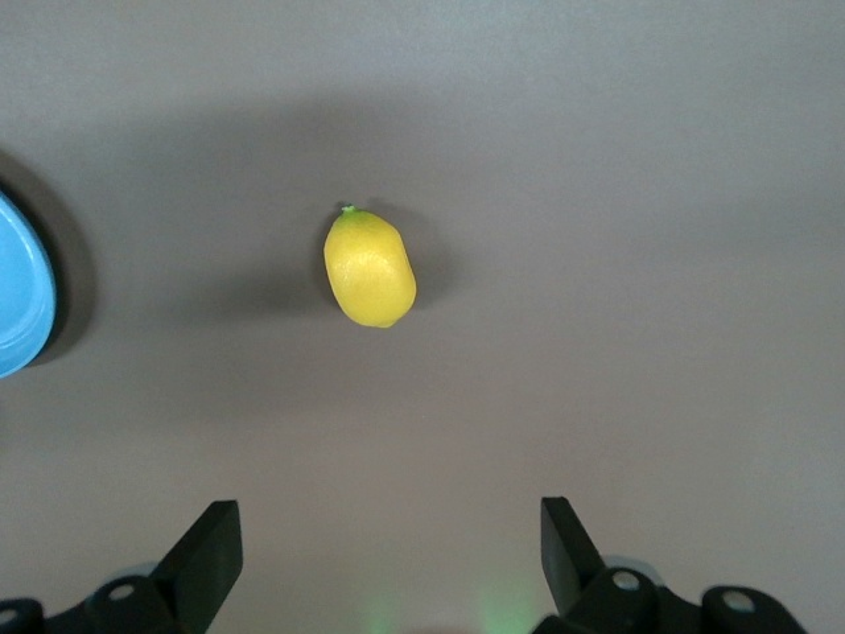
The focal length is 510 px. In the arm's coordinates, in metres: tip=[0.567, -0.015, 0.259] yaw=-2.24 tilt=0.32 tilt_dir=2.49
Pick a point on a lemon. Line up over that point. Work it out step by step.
Lemon: pixel (367, 267)
Spot straight below the gripper: (404, 274)
Gap right in the picture ≈ -0.025 m
Gap up in the picture ≈ 0.009 m
Picture right, in the arm's axes = (cos(yaw), sin(yaw)) = (cos(-2.24), sin(-2.24)) = (-0.620, -0.784)
Picture up, in the arm's axes = (-sin(yaw), cos(yaw)) = (0.784, -0.620)
Move = gap right · picture right + gap up · picture up = -0.025 · (-0.620, -0.784) + 0.009 · (0.784, -0.620) = (0.023, 0.014) m
Target = tip + move = (0.567, -0.015) + (0.023, 0.014) = (0.590, -0.001) m
Distance to move = √(0.023² + 0.014²) = 0.027 m
Already lined up (within 0.02 m)? 0.027 ≥ 0.02, so no
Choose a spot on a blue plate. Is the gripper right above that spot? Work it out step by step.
Blue plate: pixel (28, 283)
Spot straight below the gripper: (404, 274)
Gap right in the picture ≈ -0.293 m
Gap up in the picture ≈ -0.015 m
Picture right, in the arm's axes = (cos(yaw), sin(yaw)) = (cos(-2.24), sin(-2.24)) = (-0.620, -0.784)
Picture up, in the arm's axes = (-sin(yaw), cos(yaw)) = (0.784, -0.620)
Move = gap right · picture right + gap up · picture up = -0.293 · (-0.620, -0.784) + (-0.015) · (0.784, -0.620) = (0.170, 0.239) m
Target = tip + move = (0.567, -0.015) + (0.170, 0.239) = (0.737, 0.224) m
Distance to move = √(0.170² + 0.239²) = 0.293 m
Lined up (within 0.02 m)? 0.293 ≥ 0.02, so no
